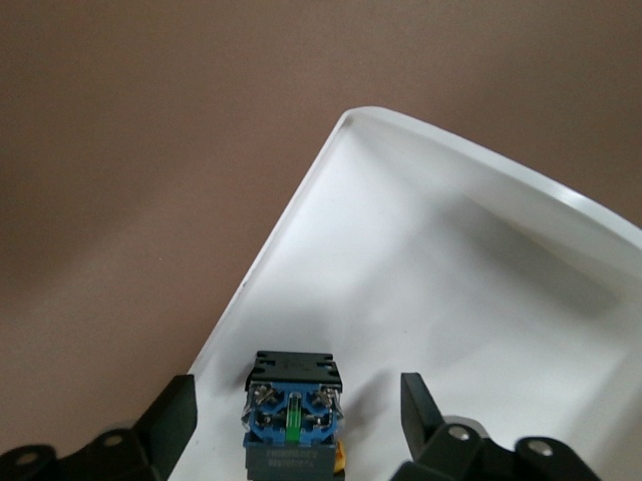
Operator: I'd like the distance from the camera to the drawer floor at pixel (450, 261). Reply in plain English.
Robot: Close to 17.7 cm.
Operator: Please give distance of the drawer floor at pixel (450, 261) from the button at pixel (290, 416). Reply in plain English.
Robot: They're about 9.6 cm apart.
Operator: What is the distance between the camera and the button at pixel (290, 416)? Reply in plain English.
Robot: Around 14.3 cm.
Operator: Which has the larger depth value, the spot at pixel (395, 38) or the spot at pixel (599, 340)? Reply in plain English.
Robot: The spot at pixel (395, 38) sits farther back.
